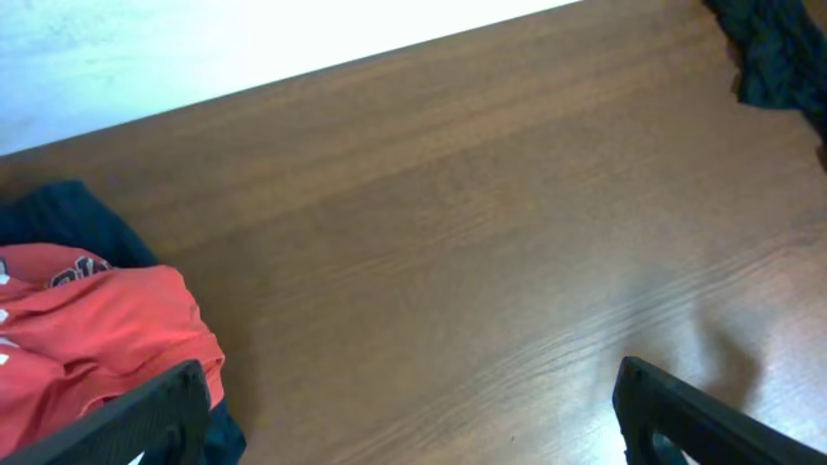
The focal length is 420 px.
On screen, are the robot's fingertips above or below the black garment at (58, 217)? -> Below
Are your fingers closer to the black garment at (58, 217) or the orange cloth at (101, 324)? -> The orange cloth
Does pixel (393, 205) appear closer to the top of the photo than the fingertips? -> Yes
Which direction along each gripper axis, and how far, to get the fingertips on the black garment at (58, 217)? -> 308 mm left, then 74 mm down, then 256 mm forward
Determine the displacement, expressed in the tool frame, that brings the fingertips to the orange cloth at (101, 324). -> 220 mm left, then 114 mm down, then 162 mm forward
